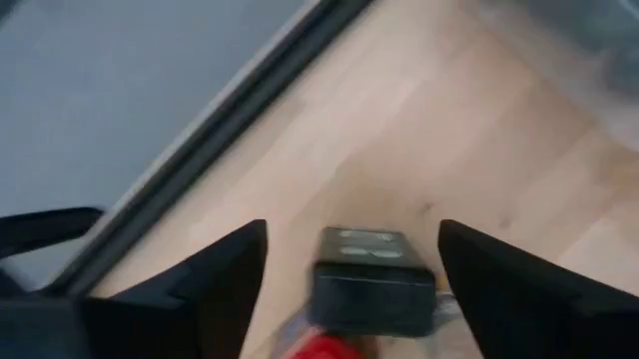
How far are the point at (587, 136) and the dark tin at (374, 279) from each other in inches? Format: JSON
Answer:
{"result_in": 6.9}
Camera distance of the point at (206, 148) in inches? Format: JSON
Answer:
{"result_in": 8.0}
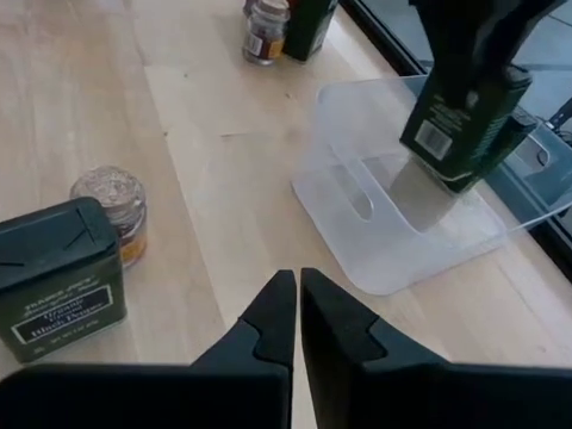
How far are the point at (234, 225) and the dark tin at (461, 119) from each other in inches? Format: JSON
Answer:
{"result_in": 7.1}
Camera distance of the dark tin at (461, 119) in inches? Format: JSON
Answer:
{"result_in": 11.2}
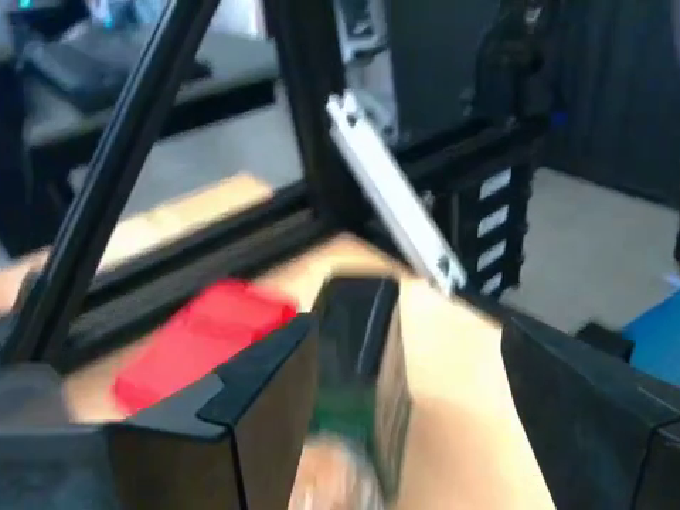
How far are the red tin at (201, 347) and the blurred jar at (337, 475) from each other in inches? Format: JSON
Answer:
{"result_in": 2.7}
Camera distance of the blurred jar at (337, 475) in inches? Format: JSON
Answer:
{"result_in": 6.1}
